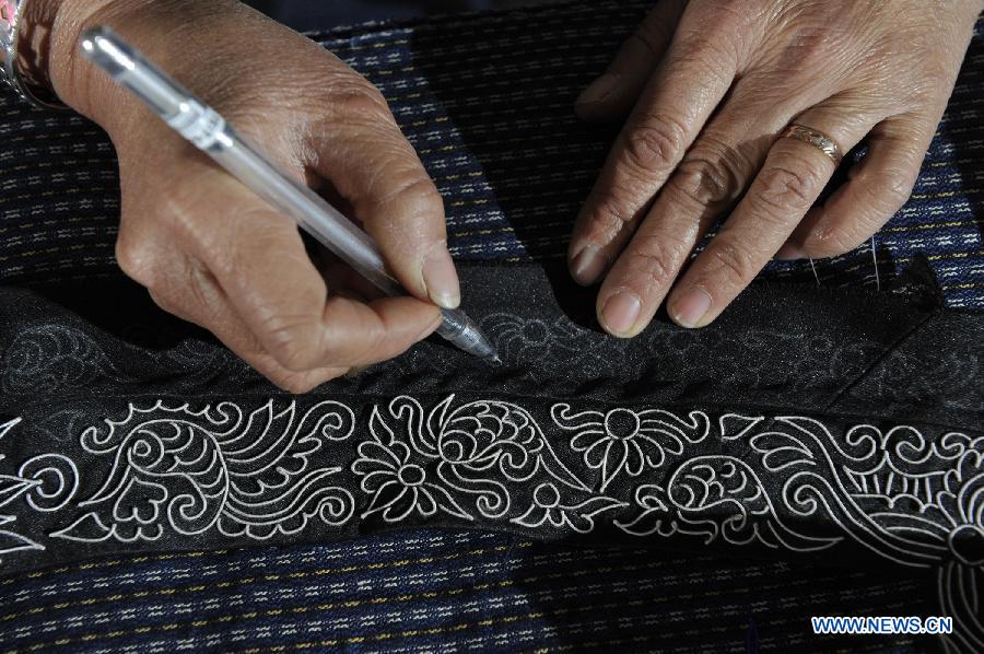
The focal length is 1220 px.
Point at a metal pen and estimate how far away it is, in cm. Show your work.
Position in the image: (261, 174)
Edge pixels: (84, 33), (498, 361)
Span in pixels = sqrt((498 - 84)^2 + (361 - 33)^2) = 528 px
Real span: about 13.8 cm
Distance = focal length * real span / span in pixels = 1220 * 13.8 / 528 = 31.9 cm
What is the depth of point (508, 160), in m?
0.427
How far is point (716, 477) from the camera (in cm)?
37.1
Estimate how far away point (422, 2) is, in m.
0.462
